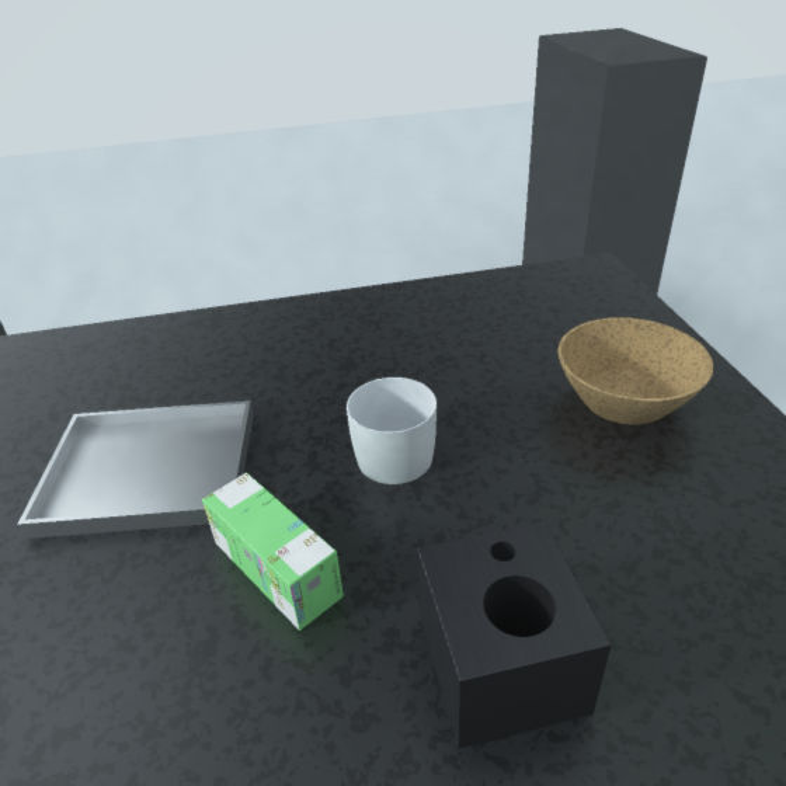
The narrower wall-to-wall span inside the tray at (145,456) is 127mm.
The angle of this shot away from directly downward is 53 deg.
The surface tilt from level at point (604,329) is 67 deg.
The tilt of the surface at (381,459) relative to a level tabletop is 86 deg.
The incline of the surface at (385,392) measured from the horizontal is 89 deg.
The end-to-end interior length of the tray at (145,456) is 155mm.
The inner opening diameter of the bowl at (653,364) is 125mm.
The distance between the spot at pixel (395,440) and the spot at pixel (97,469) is 264mm.
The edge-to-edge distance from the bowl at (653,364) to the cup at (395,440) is 125mm.
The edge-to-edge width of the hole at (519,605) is 39mm.
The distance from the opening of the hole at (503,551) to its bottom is 11mm.
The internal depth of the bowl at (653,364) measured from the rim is 42mm.
